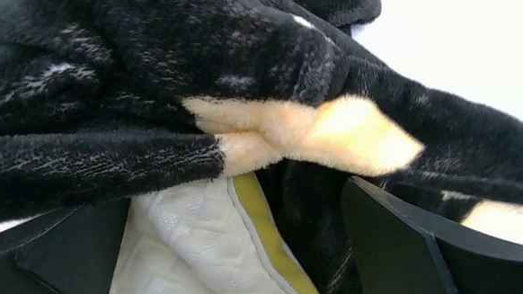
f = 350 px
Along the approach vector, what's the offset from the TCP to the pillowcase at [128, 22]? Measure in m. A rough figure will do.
0.01 meters
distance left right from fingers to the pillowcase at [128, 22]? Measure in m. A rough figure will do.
0.03 meters to the left
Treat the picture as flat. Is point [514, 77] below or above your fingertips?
above
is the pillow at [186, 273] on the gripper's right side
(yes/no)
no
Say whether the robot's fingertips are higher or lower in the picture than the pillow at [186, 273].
higher
